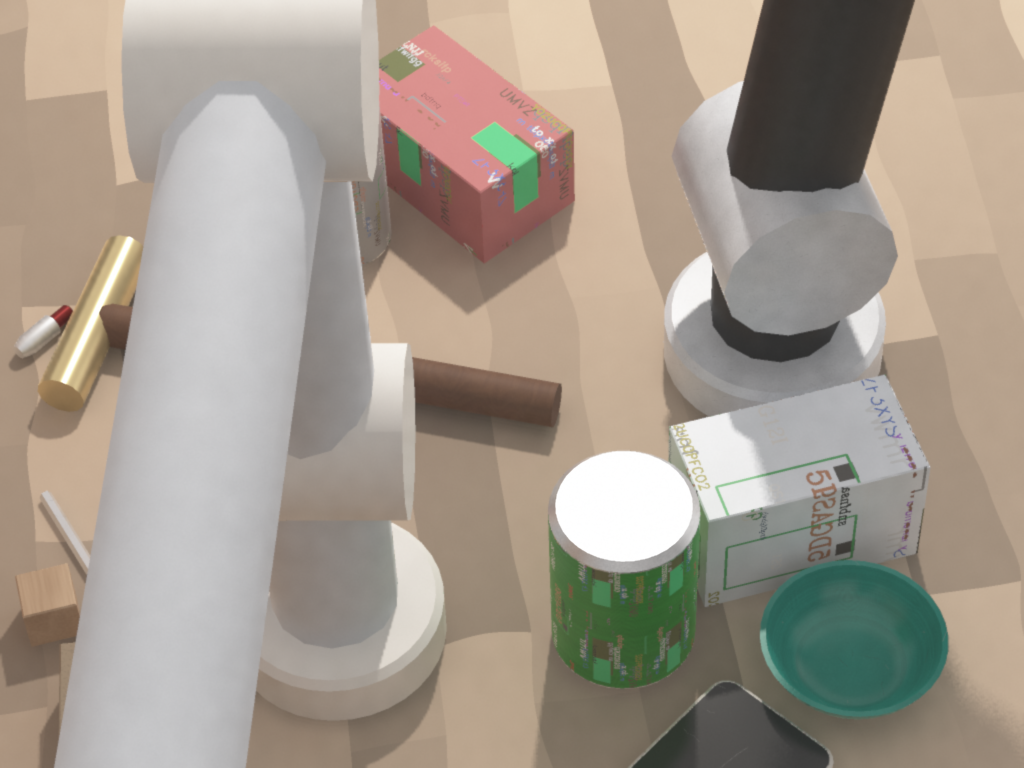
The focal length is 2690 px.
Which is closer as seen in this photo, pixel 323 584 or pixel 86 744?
pixel 86 744

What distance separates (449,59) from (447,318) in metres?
0.160

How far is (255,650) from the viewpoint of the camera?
928mm

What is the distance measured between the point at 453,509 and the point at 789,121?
28.4 cm

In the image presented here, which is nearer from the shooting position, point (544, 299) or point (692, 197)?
point (692, 197)

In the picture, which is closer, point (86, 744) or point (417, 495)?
point (86, 744)

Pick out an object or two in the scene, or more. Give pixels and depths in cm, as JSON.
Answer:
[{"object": "can", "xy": [623, 568], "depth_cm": 128.2}]

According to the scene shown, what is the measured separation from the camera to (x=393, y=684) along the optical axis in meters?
1.345

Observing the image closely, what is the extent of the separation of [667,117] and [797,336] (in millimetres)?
236

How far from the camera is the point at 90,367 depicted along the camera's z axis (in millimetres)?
1486

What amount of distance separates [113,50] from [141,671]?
84.5 centimetres

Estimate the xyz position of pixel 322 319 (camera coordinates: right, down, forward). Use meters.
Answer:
(-0.081, -0.027, 1.145)

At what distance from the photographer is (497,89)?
1.557 meters

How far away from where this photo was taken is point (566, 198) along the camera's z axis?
1573 mm

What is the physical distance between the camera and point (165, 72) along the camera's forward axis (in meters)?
1.019

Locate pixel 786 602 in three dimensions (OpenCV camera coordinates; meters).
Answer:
(0.140, 0.111, 1.370)

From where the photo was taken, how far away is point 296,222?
1004 millimetres

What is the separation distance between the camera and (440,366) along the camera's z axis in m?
1.471
